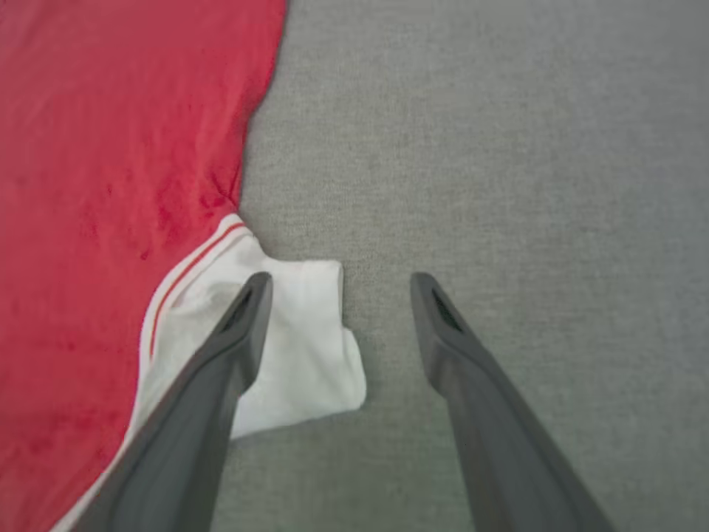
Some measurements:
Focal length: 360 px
- From the camera, how far is the point at [206, 389]? A rough figure will do.
- 7 cm
- Q: distance between the point at [520, 199] and the point at [206, 389]? A rough figure will do.
- 15 cm
- Determine whether the point at [46, 124] is positioned at a distance of less than 40 cm from the camera. Write 1 for yes and 0 for no.
- 1
- Tell me the distance from the viewpoint to the point at [520, 199]. A rough figure will do.
- 17 cm
- please estimate depth for the point at [117, 86]
A rough figure will do.
- 23 cm
